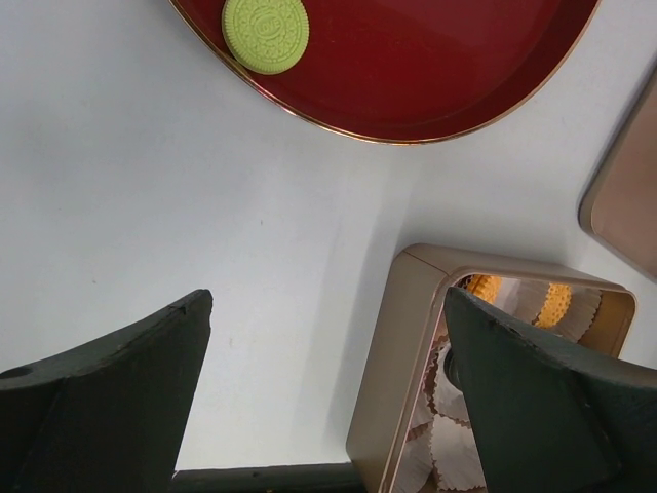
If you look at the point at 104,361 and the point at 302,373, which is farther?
the point at 302,373

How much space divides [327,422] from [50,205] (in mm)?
225

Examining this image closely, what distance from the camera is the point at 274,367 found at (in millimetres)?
268

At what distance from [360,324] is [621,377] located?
22.0 centimetres

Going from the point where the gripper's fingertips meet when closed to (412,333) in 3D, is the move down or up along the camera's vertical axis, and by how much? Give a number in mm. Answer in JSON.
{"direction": "down", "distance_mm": 34}

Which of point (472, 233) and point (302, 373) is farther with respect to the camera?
point (472, 233)

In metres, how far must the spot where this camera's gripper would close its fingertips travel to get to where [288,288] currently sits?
0.111

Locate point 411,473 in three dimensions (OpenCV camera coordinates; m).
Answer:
(0.060, 0.170, 0.302)

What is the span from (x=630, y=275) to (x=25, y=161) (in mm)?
477

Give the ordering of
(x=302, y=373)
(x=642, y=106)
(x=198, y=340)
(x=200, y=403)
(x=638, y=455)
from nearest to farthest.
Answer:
(x=638, y=455), (x=198, y=340), (x=200, y=403), (x=302, y=373), (x=642, y=106)

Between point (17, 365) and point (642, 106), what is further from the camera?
point (642, 106)

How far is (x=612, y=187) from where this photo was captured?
33.3 centimetres

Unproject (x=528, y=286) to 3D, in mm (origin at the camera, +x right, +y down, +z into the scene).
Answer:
(153, 28, 311)

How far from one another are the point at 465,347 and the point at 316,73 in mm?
170

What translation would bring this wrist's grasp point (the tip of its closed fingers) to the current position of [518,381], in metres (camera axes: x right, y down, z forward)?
(0.045, 0.013, -0.058)

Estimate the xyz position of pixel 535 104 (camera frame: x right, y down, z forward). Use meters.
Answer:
(0.147, -0.105, 0.288)

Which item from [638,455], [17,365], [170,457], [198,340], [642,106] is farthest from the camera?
[642,106]

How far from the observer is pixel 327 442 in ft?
0.985

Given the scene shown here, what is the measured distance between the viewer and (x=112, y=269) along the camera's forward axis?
0.217m

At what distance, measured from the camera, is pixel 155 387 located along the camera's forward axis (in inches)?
4.02

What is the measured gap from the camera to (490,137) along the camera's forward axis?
282mm

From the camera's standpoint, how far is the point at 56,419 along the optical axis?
2.60 inches

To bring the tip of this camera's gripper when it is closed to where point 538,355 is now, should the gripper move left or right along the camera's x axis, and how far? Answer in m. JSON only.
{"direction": "right", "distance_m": 0.046}

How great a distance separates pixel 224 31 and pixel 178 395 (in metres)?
0.173

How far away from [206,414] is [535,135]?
0.303 m

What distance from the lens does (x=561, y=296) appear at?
0.328m

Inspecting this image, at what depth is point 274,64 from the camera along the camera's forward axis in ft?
0.687
